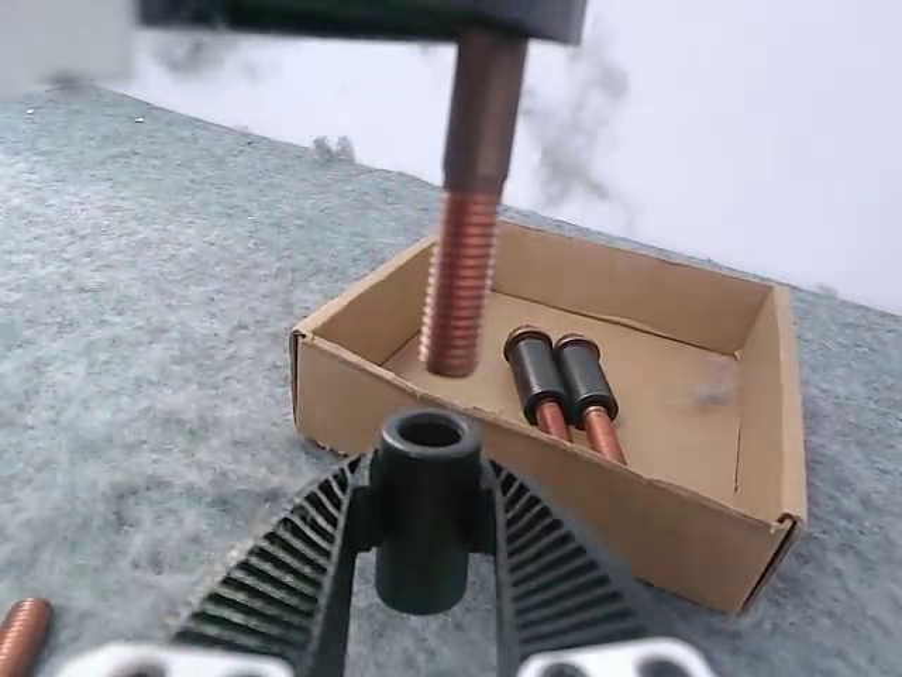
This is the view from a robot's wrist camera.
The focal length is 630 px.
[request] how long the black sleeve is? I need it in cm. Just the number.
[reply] 3.9
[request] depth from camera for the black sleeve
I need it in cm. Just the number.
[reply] 11.3
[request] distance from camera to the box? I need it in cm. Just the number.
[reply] 23.9
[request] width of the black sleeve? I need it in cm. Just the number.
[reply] 2.1
